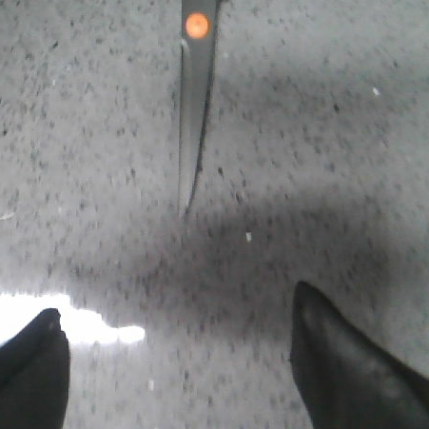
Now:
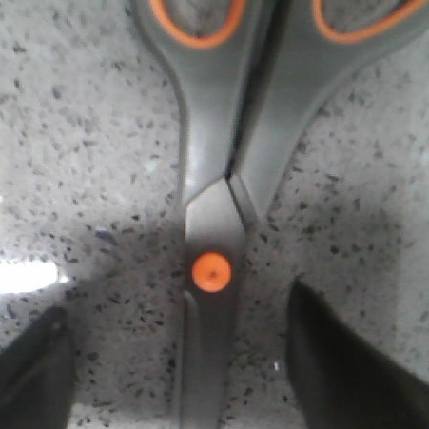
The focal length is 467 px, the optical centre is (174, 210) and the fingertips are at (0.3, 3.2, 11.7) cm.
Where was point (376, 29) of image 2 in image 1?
out of view
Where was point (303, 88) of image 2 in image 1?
out of view
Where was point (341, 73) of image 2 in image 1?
out of view
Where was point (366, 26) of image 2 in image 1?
out of view
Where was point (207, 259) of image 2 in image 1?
[194, 15]
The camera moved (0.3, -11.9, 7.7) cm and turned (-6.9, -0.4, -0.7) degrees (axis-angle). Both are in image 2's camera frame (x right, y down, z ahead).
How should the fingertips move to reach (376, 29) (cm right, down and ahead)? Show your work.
In image 1: out of view, so can't triangulate
Depth by eye ~ 11.0 cm
Right of the camera = (x - centre x) * depth / focal length = (376 - 174) * 11.0 / 467 = 4.8 cm
Down from the camera = (y - centre y) * depth / focal length = (29 - 210) * 11.0 / 467 = -4.3 cm
Offset = (right, down, depth) - fingertips = (4.8, -4.3, 11.0) - (0.3, 3.2, 11.7) = (4.5, -7.5, -0.7) cm
Would the fingertips close on that exact spot? no
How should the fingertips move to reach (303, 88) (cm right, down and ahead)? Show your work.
In image 1: out of view, so can't triangulate
Depth by eye ~ 11.2 cm
Right of the camera = (x - centre x) * depth / focal length = (303 - 174) * 11.2 / 467 = 3.1 cm
Down from the camera = (y - centre y) * depth / focal length = (88 - 210) * 11.2 / 467 = -2.9 cm
Offset = (right, down, depth) - fingertips = (3.1, -2.9, 11.2) - (0.3, 3.2, 11.7) = (2.8, -6.1, -0.5) cm
Would the fingertips close on that exact spot? no
